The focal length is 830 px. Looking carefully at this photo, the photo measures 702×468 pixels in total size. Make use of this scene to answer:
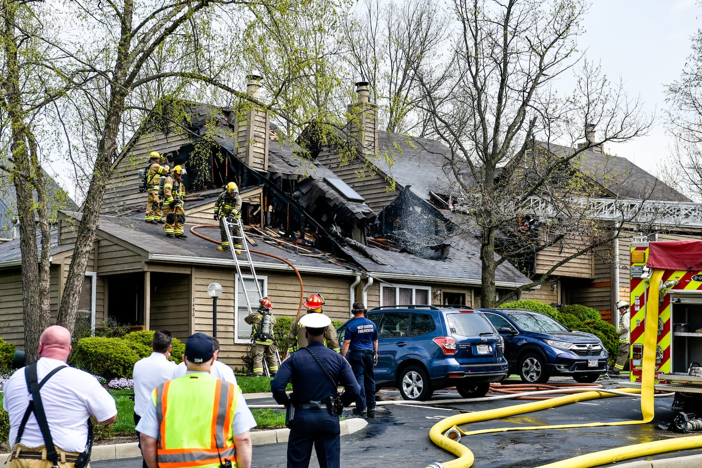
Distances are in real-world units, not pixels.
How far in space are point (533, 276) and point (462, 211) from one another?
3.87m

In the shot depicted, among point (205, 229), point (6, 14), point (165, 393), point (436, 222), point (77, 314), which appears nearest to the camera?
point (165, 393)

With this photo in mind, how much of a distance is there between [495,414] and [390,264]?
39.7 ft

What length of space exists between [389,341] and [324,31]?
19.3ft

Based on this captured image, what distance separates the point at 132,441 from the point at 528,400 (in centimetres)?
716

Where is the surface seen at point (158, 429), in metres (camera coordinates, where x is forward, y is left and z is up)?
(4.40, 1.03, -1.04)

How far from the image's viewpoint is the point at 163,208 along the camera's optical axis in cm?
2133

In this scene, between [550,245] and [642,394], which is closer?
[642,394]

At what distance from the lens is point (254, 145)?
991 inches

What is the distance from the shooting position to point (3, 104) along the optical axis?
1349 centimetres

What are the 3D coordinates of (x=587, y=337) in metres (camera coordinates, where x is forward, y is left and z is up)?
(17.74, -5.08, -2.23)

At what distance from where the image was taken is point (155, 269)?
60.6 ft

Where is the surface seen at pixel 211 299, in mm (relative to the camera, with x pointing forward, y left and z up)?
(19529, 3298, -1544)

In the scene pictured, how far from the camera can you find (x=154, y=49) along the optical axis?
15.0m

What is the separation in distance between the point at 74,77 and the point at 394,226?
1489 cm

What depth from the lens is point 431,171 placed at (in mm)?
33378

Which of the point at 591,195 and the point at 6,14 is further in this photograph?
the point at 591,195

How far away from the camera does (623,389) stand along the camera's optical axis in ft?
49.7

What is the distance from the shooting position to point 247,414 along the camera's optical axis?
4456mm

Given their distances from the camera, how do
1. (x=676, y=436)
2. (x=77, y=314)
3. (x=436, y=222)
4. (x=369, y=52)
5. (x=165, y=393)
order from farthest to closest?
1. (x=369, y=52)
2. (x=436, y=222)
3. (x=77, y=314)
4. (x=676, y=436)
5. (x=165, y=393)

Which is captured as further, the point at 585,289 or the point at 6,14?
the point at 585,289

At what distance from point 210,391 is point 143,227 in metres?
17.4

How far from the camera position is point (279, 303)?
2112cm
